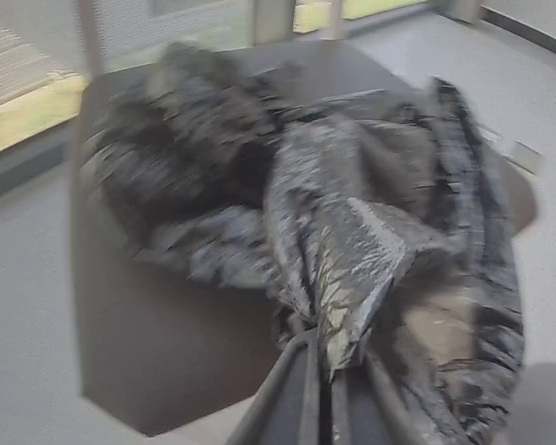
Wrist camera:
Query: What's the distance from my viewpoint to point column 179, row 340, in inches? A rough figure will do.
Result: approx. 7 in
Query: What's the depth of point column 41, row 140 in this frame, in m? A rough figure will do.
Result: approx. 0.79 m
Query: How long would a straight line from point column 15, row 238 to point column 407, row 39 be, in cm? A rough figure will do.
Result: approx. 174 cm
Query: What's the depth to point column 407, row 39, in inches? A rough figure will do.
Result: approx. 58 in
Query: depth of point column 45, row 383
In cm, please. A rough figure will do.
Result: approx. 54 cm
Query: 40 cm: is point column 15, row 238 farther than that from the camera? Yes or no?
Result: yes
